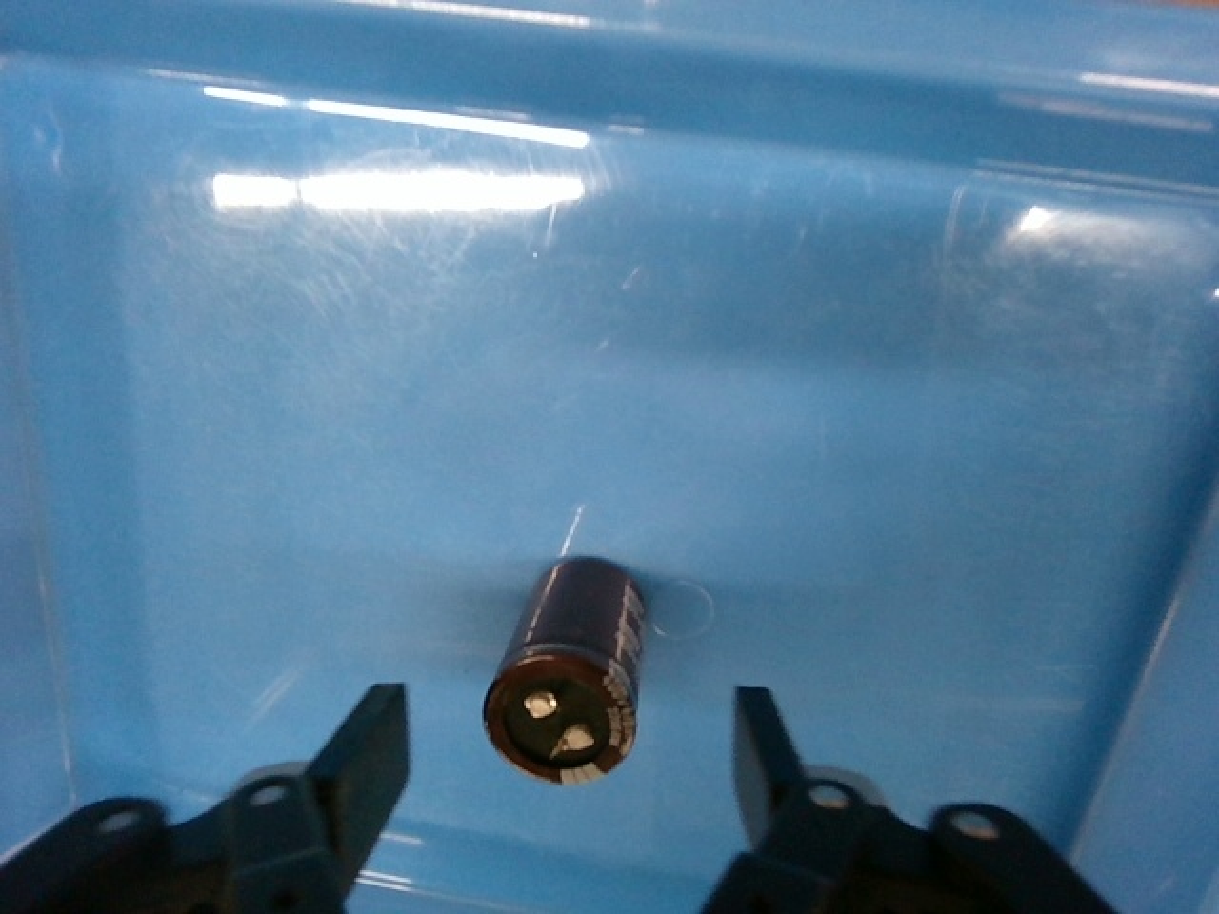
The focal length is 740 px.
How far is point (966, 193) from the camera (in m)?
0.15
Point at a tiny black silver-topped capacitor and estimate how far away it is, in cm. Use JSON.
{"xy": [560, 703], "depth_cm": 14.4}
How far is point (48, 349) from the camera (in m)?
0.18
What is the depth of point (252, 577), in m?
0.20
